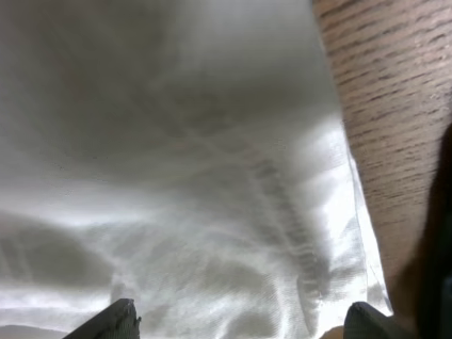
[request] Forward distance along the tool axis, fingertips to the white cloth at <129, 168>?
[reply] 0.007m
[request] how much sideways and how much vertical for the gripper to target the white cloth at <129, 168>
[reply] left 0.027m, up 0.041m
